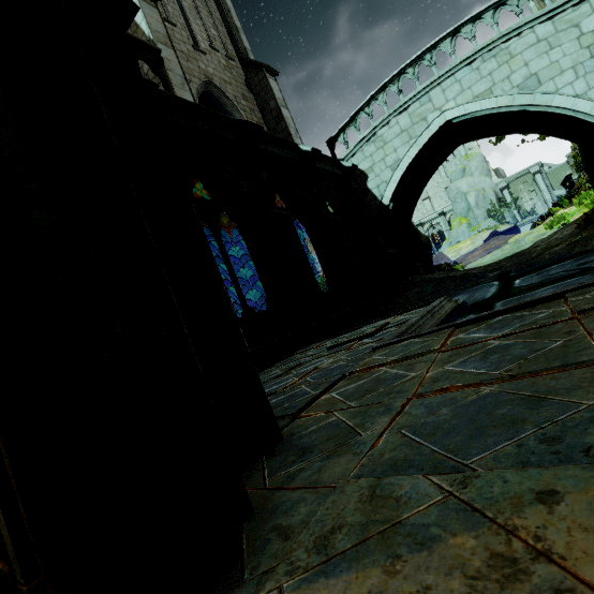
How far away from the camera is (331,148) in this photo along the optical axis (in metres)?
15.3

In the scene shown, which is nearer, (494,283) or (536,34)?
(494,283)

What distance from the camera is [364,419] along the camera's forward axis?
175cm

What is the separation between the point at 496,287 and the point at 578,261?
1.40 metres

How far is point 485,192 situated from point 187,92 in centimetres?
4216

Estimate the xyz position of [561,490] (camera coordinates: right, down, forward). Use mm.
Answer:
(563, 413, 737)

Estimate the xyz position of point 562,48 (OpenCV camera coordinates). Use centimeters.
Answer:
(807, -755, 1070)

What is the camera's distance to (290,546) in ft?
3.10

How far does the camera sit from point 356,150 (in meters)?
14.5

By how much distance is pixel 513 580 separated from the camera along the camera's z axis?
582mm

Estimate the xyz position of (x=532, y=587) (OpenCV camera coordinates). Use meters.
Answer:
(0.38, 0.47, 0.56)

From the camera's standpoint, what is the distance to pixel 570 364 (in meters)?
1.45

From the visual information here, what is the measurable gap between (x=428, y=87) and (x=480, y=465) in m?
14.9

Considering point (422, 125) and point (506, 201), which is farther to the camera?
point (506, 201)

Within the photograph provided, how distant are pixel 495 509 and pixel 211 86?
1705 cm

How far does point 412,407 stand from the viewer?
5.51ft

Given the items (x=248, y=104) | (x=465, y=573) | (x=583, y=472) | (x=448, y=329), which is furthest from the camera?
(x=248, y=104)

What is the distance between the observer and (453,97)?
12.4 m

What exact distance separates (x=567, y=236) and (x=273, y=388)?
36.8 feet

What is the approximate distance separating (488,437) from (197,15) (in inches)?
789

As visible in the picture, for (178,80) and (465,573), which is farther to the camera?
(178,80)

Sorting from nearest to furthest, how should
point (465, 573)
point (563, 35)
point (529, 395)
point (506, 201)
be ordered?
point (465, 573) → point (529, 395) → point (563, 35) → point (506, 201)

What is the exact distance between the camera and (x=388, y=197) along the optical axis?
1413 cm
